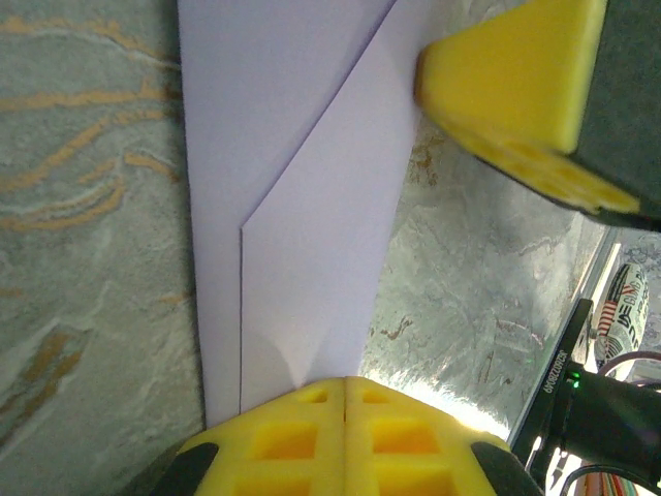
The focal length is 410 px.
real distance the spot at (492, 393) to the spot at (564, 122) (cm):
15.7
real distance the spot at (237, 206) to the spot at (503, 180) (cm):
13.2
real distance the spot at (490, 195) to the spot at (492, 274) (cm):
3.6
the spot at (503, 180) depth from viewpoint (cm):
16.6
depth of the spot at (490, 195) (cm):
15.6
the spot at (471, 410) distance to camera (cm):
18.0
